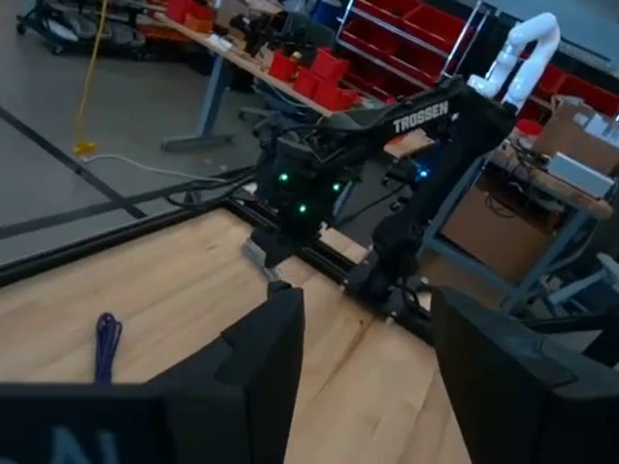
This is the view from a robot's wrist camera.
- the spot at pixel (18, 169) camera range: 7.5 feet.
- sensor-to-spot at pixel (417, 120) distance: 2.0 feet.
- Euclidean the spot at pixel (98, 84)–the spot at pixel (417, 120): 12.5 feet.
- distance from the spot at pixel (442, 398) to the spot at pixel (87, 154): 8.8 feet.
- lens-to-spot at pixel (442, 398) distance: 2.2 feet.
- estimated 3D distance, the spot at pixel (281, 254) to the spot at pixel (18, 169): 7.5 feet.
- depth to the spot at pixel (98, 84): 12.1 feet.
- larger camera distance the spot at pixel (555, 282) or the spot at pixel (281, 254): The spot at pixel (555, 282).
